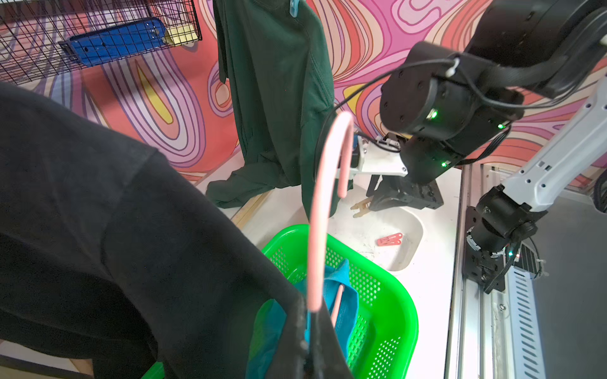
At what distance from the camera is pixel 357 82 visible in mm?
723

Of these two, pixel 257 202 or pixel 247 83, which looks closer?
pixel 247 83

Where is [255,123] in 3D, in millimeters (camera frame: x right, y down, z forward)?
(-129, -156, 558)

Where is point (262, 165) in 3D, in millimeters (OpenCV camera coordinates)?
(-115, -52, 576)

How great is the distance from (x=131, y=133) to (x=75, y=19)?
21.0 centimetres

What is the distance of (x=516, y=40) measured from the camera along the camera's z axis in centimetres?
16.8

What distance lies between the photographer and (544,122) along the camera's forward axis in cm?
53.9

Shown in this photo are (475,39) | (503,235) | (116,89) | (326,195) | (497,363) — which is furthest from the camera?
(116,89)

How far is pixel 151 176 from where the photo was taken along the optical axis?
0.088m

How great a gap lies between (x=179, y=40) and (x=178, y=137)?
0.991 feet

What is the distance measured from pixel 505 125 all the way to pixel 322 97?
0.199 meters

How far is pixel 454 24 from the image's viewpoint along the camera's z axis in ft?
1.692

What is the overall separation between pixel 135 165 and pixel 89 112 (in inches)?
21.39

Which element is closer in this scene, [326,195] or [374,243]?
[326,195]

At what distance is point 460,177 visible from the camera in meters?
0.633

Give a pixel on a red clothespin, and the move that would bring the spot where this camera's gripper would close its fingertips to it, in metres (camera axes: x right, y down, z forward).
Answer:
(389, 239), offset (0.195, 0.064, 0.393)

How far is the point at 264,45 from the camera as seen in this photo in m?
0.362

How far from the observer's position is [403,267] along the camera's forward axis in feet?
1.353
